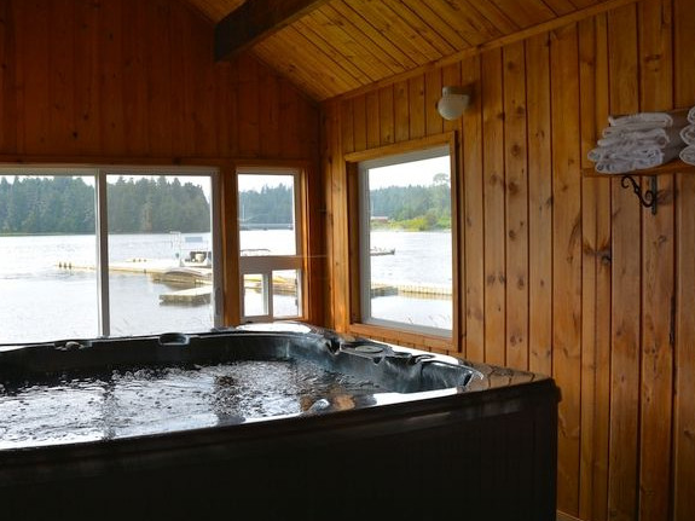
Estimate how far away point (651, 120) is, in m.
2.463
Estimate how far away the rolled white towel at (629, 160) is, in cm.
254.1
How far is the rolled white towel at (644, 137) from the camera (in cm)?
249.6
